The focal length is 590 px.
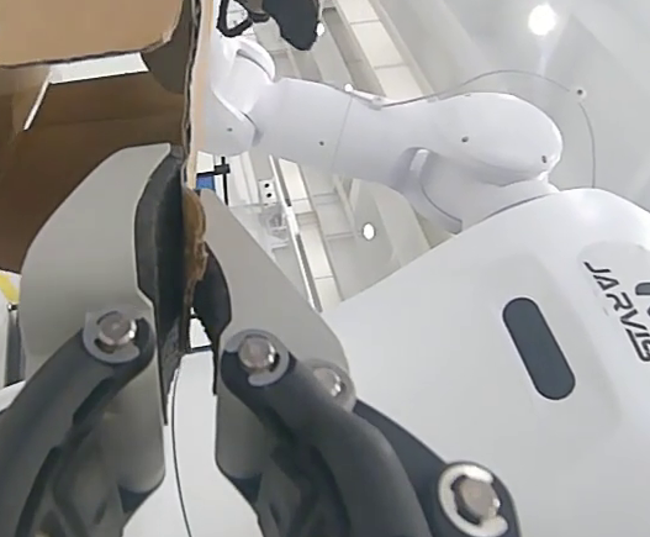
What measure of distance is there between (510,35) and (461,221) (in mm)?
5444

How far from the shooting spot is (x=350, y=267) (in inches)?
227.23

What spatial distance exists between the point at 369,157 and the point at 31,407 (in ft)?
1.85

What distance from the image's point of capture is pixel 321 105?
23.61 inches

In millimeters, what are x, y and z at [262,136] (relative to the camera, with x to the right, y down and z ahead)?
(-63, -136, 607)

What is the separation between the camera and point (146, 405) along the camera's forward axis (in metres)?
0.09

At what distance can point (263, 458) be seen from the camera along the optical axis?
0.290 ft

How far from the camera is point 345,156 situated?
24.23 inches

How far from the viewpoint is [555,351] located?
415mm

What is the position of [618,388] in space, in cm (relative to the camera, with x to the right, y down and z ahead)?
(16.7, 6.8, 39.0)

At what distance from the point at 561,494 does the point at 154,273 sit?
0.36 m

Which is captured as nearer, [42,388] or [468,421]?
[42,388]

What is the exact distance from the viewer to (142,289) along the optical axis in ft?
0.32

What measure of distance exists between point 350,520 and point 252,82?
56.3cm

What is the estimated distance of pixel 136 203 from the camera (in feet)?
0.34

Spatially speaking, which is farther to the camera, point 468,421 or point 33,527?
point 468,421

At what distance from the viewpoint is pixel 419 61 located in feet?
19.70

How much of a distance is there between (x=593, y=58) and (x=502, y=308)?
200.33 inches

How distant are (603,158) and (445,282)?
204.57 inches

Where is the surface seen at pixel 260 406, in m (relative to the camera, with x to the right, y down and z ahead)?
(-0.009, 0.019, 0.085)
